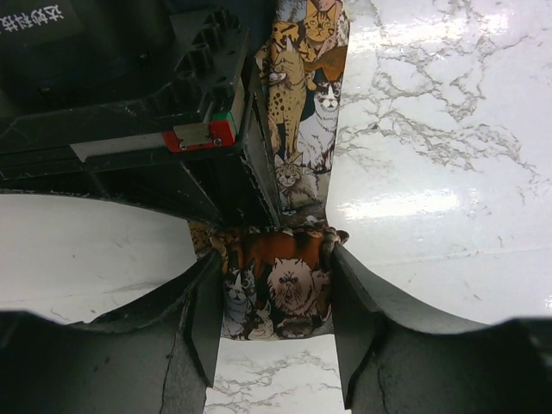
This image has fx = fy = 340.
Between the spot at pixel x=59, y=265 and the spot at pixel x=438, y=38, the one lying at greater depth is the spot at pixel x=59, y=265.
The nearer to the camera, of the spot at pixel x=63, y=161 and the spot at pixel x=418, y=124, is the spot at pixel x=63, y=161.
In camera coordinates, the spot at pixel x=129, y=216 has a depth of 7.2 inches.
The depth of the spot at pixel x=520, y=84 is 6.3 inches.
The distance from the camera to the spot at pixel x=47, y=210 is 7.2 inches.
